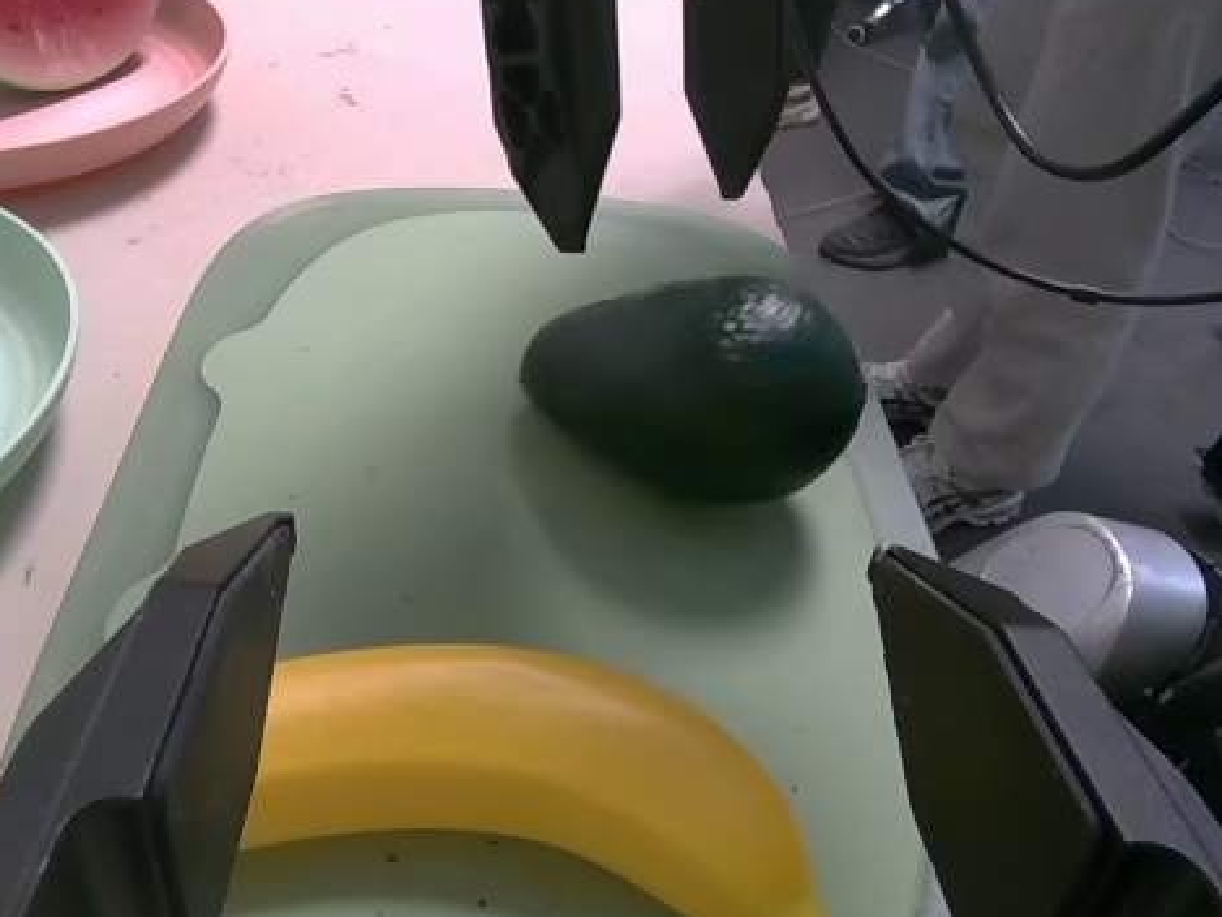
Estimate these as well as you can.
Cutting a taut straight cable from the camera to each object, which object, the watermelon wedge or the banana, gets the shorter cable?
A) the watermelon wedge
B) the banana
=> B
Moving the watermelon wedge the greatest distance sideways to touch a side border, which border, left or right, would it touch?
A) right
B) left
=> A
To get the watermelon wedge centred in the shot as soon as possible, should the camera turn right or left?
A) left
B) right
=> A
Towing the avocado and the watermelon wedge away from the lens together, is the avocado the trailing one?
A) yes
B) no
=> A
